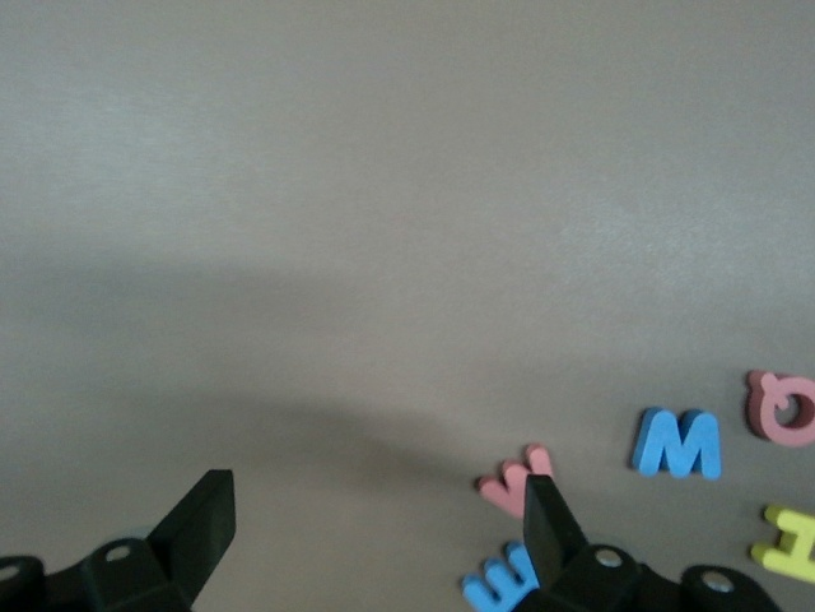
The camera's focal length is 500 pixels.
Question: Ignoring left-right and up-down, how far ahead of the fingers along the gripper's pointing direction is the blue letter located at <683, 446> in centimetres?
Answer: 6.3 centimeters

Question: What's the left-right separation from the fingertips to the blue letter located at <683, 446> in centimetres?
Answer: right: 13.6 centimeters

